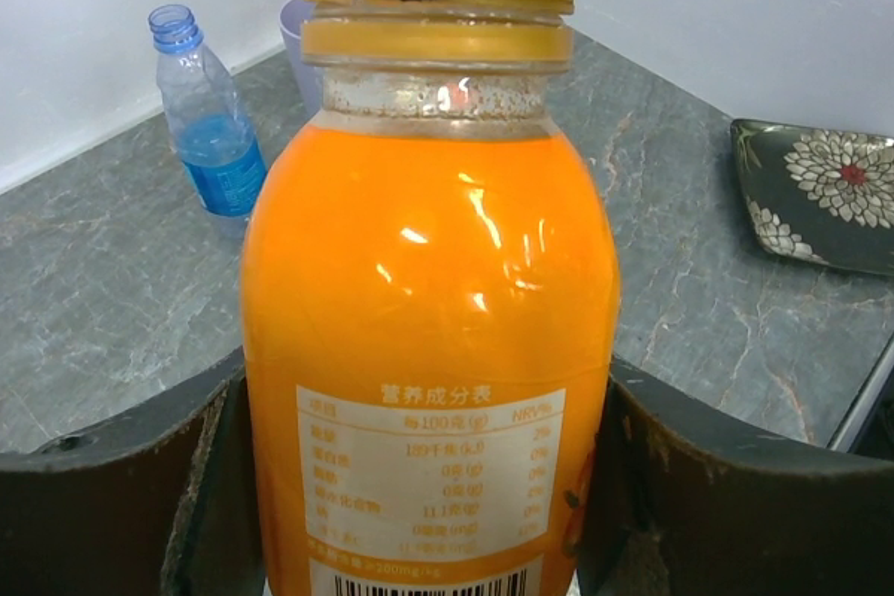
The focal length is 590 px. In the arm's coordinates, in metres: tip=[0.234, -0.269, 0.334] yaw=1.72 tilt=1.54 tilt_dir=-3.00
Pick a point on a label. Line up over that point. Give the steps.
Label: at (404, 484)
Where the gripper would land: (417, 567)
Offset right in the image: about -0.004 m
Offset up in the image: about -0.053 m (measured in the arm's xy plane; from this camera angle, the point appears above the landing spot)
Image right, in the arm's axes = (cos(yaw), sin(yaw)) = (cos(1.72), sin(1.72)) = (-0.149, 0.989)
Image up, in the arm's axes = (-sin(yaw), cos(yaw)) = (-0.989, -0.149)
Move = offset right * image right + offset up * image up = -0.004 * (-0.149, 0.989) + (-0.053) * (-0.989, -0.149) = (0.053, 0.004) m
Goal = tip + move = (0.234, -0.269) + (0.053, 0.004) = (0.287, -0.265) m
Distance to move = sqrt(0.053^2 + 0.004^2) = 0.053 m
Already lined up (within 0.02 m)? 0.053 >= 0.02, so no
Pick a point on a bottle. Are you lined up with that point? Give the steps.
Bottle: at (209, 124)
Where the gripper would land: (417, 567)
Offset right in the image: about -0.163 m
Offset up in the image: about 0.275 m
Image right, in the arm's axes = (cos(yaw), sin(yaw)) = (cos(1.72), sin(1.72)) = (-0.149, 0.989)
Image up, in the arm's axes = (-sin(yaw), cos(yaw)) = (-0.989, -0.149)
Move = offset right * image right + offset up * image up = -0.163 * (-0.149, 0.989) + 0.275 * (-0.989, -0.149) = (-0.248, -0.202) m
Goal = tip + move = (0.234, -0.269) + (-0.248, -0.202) = (-0.014, -0.471) m
Distance to move = sqrt((-0.248)^2 + (-0.202)^2) = 0.320 m
Lined up (within 0.02 m)? 0.320 >= 0.02, so no
